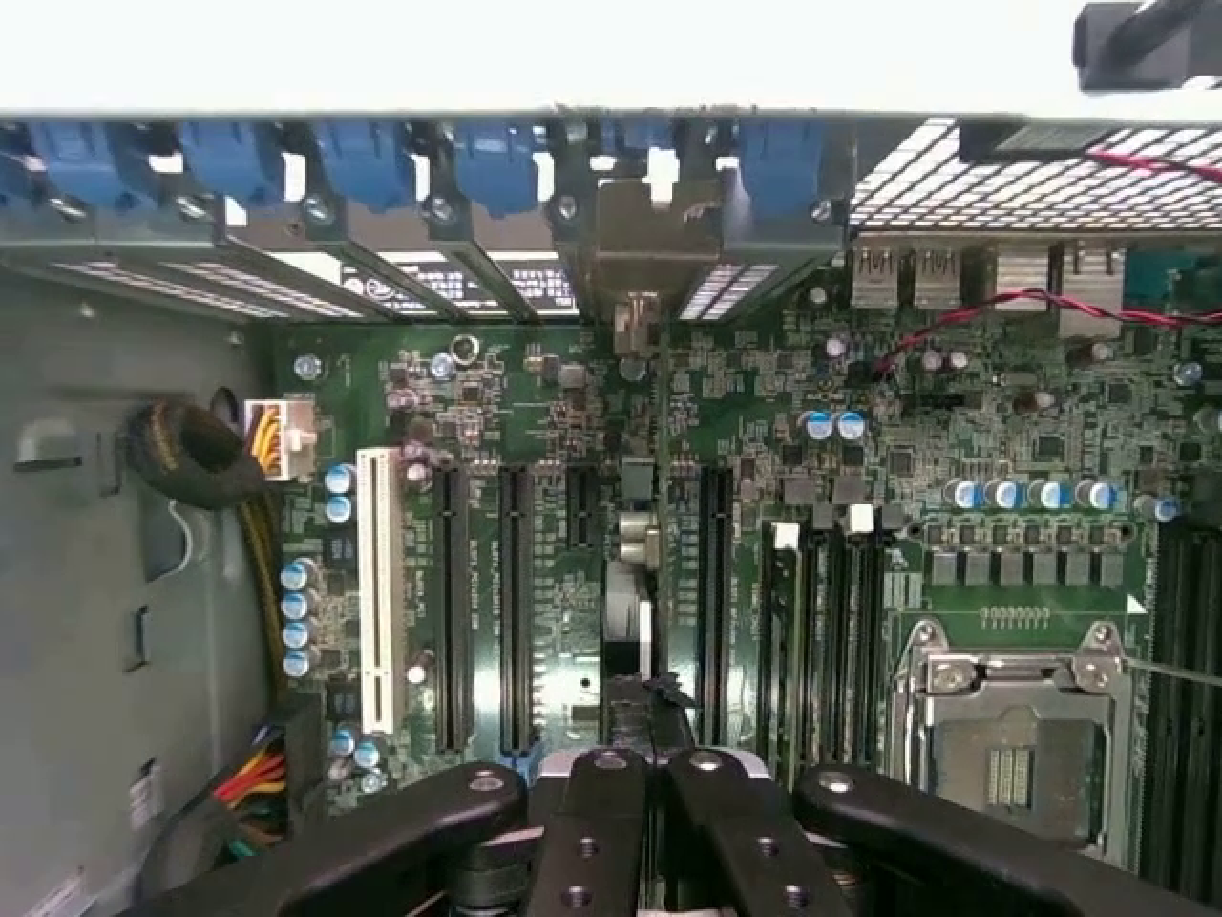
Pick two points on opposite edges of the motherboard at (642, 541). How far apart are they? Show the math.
Actual size ≈ 27.2 cm
Endpoints: (284, 517), (1155, 576)
Size in the image = sqrt((1155 - 284)^2 + (576 - 517)^2) = 873 px
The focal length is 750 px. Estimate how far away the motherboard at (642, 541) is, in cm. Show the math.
Distance = focal length * actual size / size in the image = 750 * 27.2 / 873 = 23.4 cm
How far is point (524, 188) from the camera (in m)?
0.11
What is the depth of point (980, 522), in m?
0.23
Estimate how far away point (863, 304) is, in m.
0.21
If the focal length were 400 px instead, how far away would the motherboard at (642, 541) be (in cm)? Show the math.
Distance = focal length * actual size / size in the image = 400 * 27.2 / 873 = 12.5 cm
